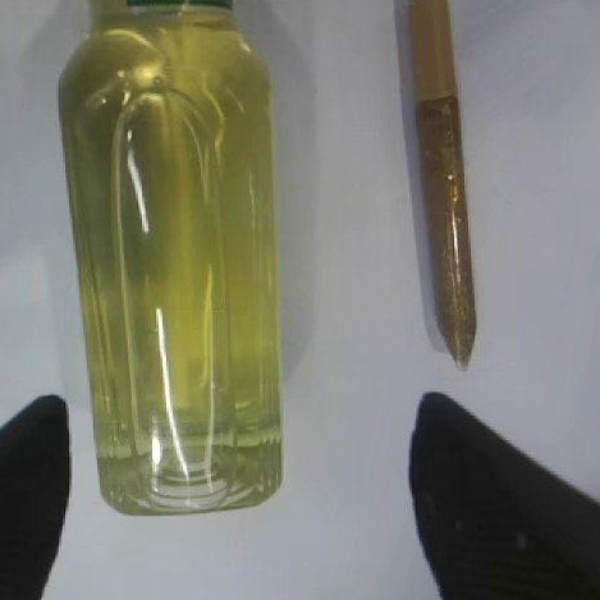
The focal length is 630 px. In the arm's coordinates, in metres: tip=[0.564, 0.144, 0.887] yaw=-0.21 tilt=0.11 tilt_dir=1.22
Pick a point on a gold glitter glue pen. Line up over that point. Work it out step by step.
Gold glitter glue pen: at (438, 123)
Going straight down, the gripper lands at: (235, 322)
Gap right in the image ≈ 0.069 m
Gap up in the image ≈ 0.056 m
Image right, in the arm's axes = (cos(yaw), sin(yaw)) = (cos(-0.21), sin(-0.21)) = (0.978, -0.208)
Image up, in the arm's axes = (-sin(yaw), cos(yaw)) = (0.208, 0.978)
Move = gap right * image right + gap up * image up = 0.069 * (0.978, -0.208) + 0.056 * (0.208, 0.978) = (0.079, 0.040) m
Goal = tip + move = (0.564, 0.144) + (0.079, 0.040) = (0.643, 0.184) m
Length of the move = sqrt(0.079^2 + 0.040^2) = 0.089 m
Lined up before moving (within 0.02 m)? 0.089 >= 0.02, so no
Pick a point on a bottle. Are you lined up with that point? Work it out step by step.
Bottle: at (165, 87)
Going straight down, the gripper lands at: (235, 322)
Gap right in the image ≈ -0.018 m
Gap up in the image ≈ 0.067 m
Image right, in the arm's axes = (cos(yaw), sin(yaw)) = (cos(-0.21), sin(-0.21)) = (0.978, -0.208)
Image up, in the arm's axes = (-sin(yaw), cos(yaw)) = (0.208, 0.978)
Move = gap right * image right + gap up * image up = -0.018 * (0.978, -0.208) + 0.067 * (0.208, 0.978) = (-0.004, 0.069) m
Goal = tip + move = (0.564, 0.144) + (-0.004, 0.069) = (0.560, 0.213) m
Length of the move = sqrt((-0.004)^2 + 0.069^2) = 0.069 m
Lined up (within 0.02 m)? 0.069 >= 0.02, so no
